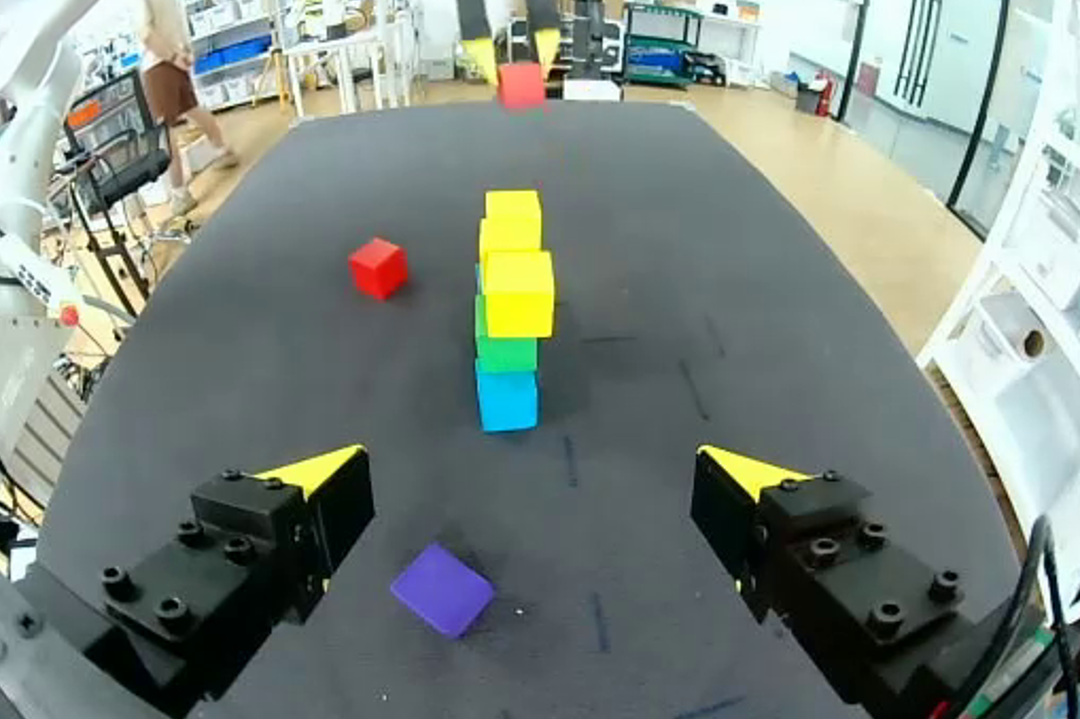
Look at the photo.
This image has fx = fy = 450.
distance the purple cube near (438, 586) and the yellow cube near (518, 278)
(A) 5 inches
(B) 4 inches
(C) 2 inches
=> (A)
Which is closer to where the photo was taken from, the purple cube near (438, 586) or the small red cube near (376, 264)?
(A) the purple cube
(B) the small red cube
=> (A)
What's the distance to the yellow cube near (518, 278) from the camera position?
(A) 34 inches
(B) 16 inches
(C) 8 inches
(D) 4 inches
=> (C)
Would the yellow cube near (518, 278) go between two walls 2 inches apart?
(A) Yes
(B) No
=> (A)
